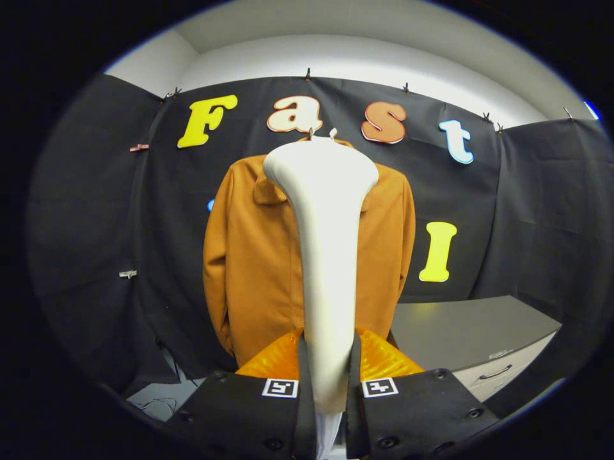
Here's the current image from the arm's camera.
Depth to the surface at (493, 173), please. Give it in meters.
Looks like 0.715 meters.
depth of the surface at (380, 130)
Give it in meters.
It's 0.753 meters away.
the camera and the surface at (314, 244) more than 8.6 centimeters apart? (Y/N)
Y
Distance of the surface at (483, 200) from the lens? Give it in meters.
Close to 0.743 meters.
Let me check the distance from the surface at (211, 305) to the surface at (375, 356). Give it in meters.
Straight line: 0.421 meters.
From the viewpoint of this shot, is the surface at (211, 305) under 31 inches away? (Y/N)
Y
